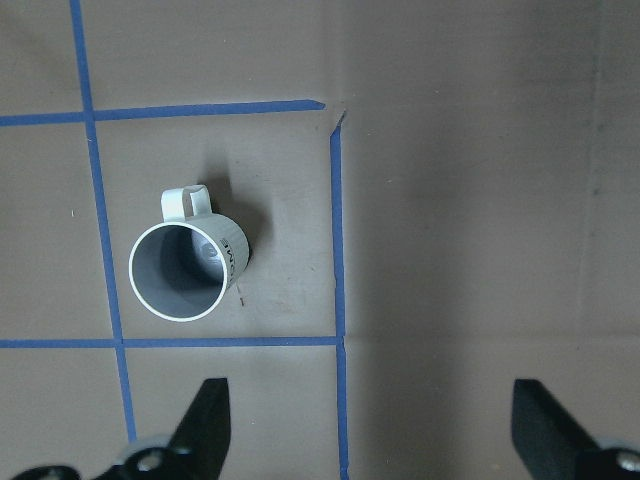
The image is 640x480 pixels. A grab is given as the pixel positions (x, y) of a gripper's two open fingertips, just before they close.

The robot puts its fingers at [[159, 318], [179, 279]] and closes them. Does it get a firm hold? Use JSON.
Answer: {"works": true}

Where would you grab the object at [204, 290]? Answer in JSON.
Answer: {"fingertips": [[207, 260], [257, 286]]}

